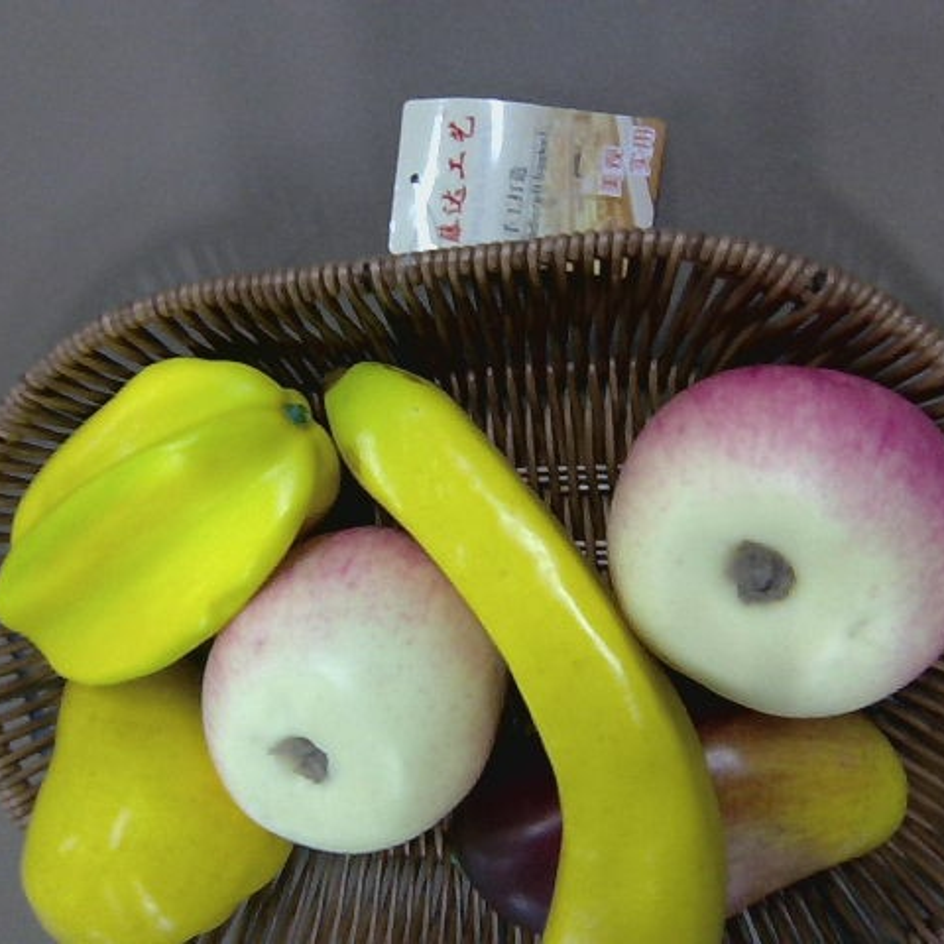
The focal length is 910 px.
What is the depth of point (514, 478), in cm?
22.0
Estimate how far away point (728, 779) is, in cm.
22.3
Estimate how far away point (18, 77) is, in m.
0.27
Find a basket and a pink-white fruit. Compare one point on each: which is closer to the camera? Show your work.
Basket: pixel (563, 339), depth ~ 24.5 cm
Pink-white fruit: pixel (799, 522), depth ~ 18.1 cm
Depths: 18.1 < 24.5
Closer to the camera: pink-white fruit
